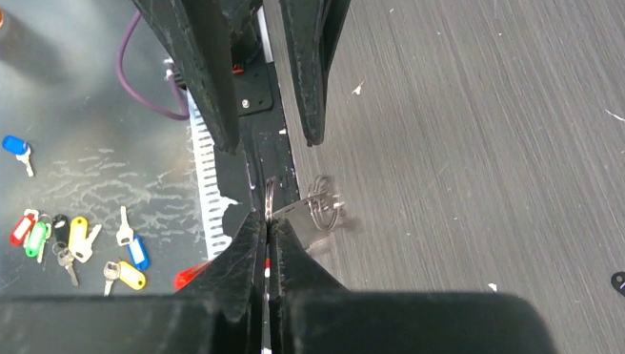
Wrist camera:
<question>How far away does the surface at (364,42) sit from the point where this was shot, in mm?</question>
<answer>Approximately 550 mm.</answer>
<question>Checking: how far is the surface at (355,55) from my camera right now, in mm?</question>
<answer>Approximately 547 mm.</answer>
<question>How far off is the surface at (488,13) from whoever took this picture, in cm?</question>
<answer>Approximately 53.9 cm.</answer>
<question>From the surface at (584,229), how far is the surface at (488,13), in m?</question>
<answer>Approximately 0.282 m.</answer>
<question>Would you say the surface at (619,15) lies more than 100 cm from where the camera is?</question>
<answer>Nope.</answer>
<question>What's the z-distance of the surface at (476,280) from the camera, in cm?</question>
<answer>Approximately 47.3 cm.</answer>
